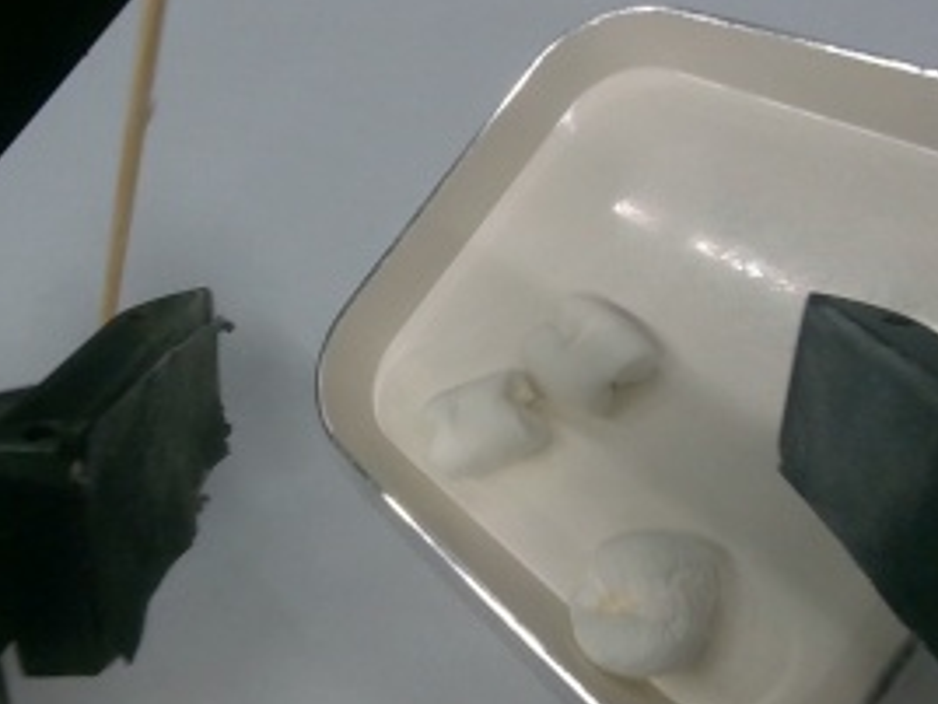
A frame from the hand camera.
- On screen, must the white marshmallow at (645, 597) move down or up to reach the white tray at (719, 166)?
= up
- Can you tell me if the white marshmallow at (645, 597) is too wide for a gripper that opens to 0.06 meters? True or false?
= false
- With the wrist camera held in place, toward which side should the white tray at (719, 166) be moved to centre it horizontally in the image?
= left
